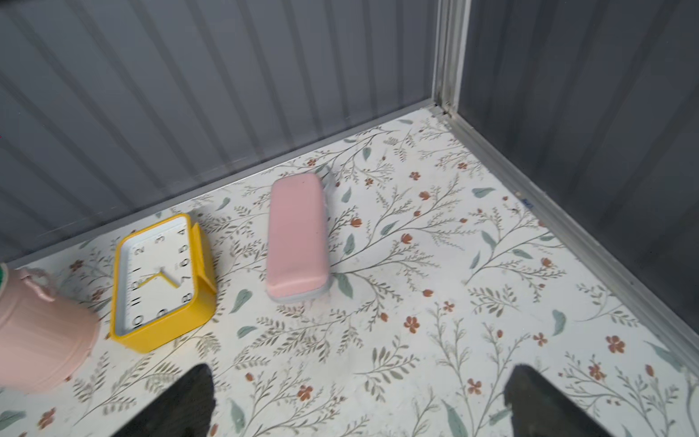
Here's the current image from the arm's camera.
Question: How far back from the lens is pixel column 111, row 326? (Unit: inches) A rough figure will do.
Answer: Depth: 14in.

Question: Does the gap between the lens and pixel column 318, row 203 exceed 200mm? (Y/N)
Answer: Y

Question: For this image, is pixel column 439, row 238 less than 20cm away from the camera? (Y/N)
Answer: N

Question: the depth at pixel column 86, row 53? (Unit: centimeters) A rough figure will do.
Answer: It's roughly 35cm from the lens.

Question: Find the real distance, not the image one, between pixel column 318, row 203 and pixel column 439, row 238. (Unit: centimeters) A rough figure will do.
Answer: About 17cm, straight-line.

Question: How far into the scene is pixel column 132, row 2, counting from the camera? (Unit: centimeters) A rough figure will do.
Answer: Somewhere near 34cm.

